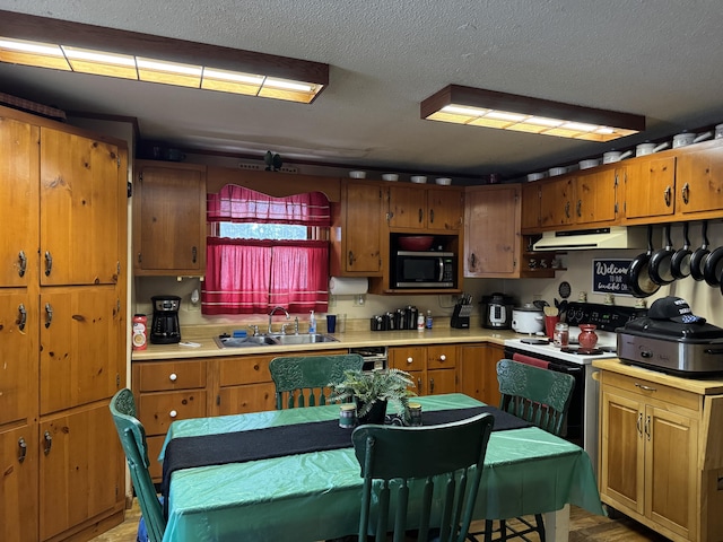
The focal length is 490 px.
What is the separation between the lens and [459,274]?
14.8 feet

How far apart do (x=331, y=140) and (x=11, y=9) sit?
2075mm

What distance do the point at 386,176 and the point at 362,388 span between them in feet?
8.91

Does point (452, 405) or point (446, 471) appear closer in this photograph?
point (446, 471)

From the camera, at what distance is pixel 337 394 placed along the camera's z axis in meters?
2.18

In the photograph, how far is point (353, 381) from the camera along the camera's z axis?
1.92 m

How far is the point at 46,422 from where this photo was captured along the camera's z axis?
2.47 m

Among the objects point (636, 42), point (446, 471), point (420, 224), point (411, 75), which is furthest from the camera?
point (420, 224)

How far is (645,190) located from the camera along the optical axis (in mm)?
3137

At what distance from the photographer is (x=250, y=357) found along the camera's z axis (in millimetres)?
3426

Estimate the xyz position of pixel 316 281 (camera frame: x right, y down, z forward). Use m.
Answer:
(-0.39, 0.09, 4.29)

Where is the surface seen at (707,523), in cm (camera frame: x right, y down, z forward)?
(170, 124, 242)

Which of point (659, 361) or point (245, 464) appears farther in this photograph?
point (659, 361)

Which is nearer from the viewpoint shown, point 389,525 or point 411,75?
point 389,525

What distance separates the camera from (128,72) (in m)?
2.15

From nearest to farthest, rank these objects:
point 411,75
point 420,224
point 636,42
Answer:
point 636,42, point 411,75, point 420,224

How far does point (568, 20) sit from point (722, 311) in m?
2.26

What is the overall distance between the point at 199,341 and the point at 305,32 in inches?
101

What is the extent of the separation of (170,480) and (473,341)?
9.69 ft

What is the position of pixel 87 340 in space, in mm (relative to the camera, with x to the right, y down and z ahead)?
(-1494, 379, 2684)

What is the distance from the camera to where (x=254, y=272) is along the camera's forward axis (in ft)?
13.4

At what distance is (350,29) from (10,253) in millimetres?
1854

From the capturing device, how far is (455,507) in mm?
1535
